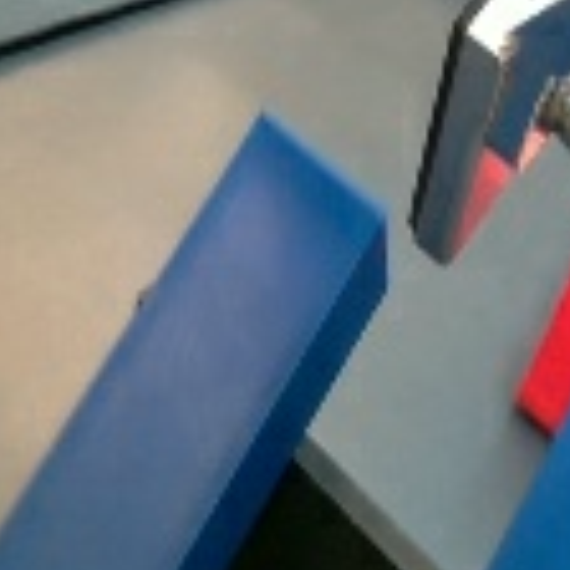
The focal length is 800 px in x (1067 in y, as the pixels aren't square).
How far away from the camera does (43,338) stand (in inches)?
9.28

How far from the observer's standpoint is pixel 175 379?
14.6 centimetres

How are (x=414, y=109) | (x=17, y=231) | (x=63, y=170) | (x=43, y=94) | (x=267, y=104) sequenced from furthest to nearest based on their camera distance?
(x=414, y=109)
(x=267, y=104)
(x=43, y=94)
(x=63, y=170)
(x=17, y=231)

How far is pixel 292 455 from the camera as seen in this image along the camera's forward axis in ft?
0.555

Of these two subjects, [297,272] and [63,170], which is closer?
[297,272]

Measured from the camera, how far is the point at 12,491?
20.2 centimetres

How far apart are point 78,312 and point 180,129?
101 mm

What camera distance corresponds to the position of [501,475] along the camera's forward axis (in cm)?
26.2

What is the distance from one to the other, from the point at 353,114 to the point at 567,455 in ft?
0.855

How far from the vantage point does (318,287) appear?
14.7cm

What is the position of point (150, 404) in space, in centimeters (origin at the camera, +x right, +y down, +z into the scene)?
(-2.5, 1.6, 14.6)

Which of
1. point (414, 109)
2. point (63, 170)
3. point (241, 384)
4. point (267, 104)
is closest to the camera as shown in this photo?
point (241, 384)

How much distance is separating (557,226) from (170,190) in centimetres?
18.4

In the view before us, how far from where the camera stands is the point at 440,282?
1.046ft

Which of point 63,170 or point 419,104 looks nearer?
point 63,170

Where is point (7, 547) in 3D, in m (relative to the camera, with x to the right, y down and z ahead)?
(-0.050, 0.035, 0.142)

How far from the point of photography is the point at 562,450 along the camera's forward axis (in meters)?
0.134

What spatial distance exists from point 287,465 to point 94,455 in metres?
0.044

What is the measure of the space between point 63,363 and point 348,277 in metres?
0.116

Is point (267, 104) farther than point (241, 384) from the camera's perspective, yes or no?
Yes

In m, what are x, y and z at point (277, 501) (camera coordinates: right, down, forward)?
(-0.002, 0.035, 0.175)

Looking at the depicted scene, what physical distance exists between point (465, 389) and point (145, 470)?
0.542ft

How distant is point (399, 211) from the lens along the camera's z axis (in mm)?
341
